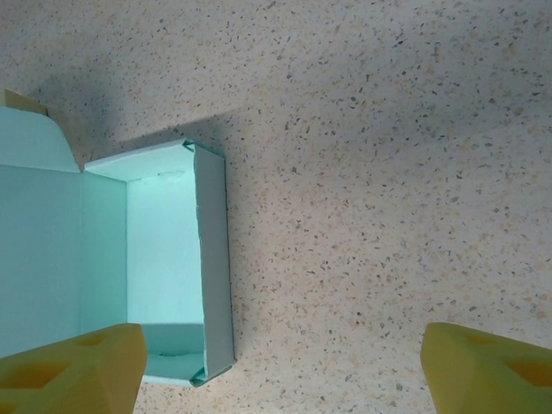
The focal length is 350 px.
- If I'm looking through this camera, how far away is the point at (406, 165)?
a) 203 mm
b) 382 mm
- a
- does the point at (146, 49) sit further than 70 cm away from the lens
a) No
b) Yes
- a
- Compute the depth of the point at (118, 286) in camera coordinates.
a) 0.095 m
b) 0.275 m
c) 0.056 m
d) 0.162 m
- b
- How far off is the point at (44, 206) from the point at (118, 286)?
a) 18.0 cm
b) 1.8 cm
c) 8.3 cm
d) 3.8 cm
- c
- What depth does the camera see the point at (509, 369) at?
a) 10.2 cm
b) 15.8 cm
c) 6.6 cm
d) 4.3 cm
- c
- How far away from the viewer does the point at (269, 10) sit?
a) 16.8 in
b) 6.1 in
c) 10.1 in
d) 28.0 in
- c
